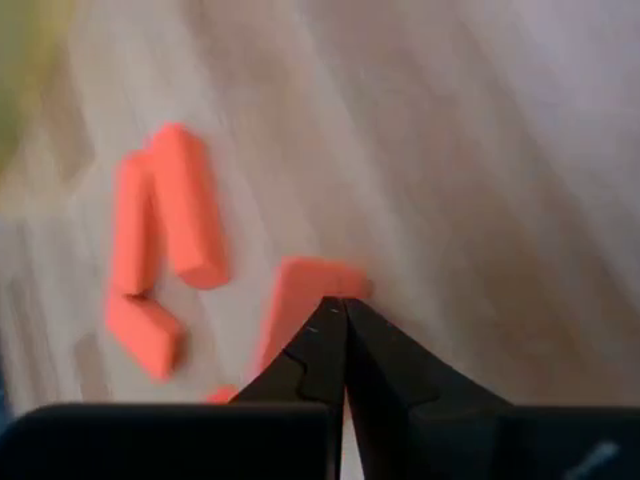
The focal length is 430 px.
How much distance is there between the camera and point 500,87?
3.06 inches

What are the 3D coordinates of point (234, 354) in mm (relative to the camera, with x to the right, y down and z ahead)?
(-26, 34, 127)

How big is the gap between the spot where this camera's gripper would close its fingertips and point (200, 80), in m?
0.07

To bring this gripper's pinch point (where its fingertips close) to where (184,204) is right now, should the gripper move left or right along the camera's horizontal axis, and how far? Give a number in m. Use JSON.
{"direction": "left", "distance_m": 0.045}

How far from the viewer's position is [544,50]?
0.07 m

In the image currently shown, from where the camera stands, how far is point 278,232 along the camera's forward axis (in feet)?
0.35

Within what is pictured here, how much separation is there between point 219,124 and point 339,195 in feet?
0.14

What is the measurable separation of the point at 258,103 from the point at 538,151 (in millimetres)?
64

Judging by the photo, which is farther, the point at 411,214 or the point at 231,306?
the point at 231,306

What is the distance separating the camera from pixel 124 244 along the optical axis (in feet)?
0.49

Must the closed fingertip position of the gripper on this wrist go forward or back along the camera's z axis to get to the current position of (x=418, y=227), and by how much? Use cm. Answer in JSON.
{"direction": "back", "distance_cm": 2.5}

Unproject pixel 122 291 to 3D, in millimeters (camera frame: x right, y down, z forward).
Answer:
(-73, 19, 154)

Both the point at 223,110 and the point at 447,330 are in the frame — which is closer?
the point at 447,330

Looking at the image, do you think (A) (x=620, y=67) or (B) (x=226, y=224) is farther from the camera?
(B) (x=226, y=224)

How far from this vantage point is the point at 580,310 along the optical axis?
0.228 ft

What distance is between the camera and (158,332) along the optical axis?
0.14 m

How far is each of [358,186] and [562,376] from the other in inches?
1.98

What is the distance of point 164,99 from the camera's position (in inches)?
5.18

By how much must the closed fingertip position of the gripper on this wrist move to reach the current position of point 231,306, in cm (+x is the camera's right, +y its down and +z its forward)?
(-3.2, 0.0, 1.5)

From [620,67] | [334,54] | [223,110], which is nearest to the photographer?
[620,67]

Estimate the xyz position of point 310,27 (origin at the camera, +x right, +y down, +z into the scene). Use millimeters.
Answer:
(-2, -47, 96)

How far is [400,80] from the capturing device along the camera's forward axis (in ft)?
0.28

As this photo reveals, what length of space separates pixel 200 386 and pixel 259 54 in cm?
10.2

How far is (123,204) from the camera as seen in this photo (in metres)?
0.15

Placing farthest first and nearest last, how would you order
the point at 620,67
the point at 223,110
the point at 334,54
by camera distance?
the point at 223,110, the point at 334,54, the point at 620,67

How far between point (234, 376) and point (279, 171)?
64 millimetres
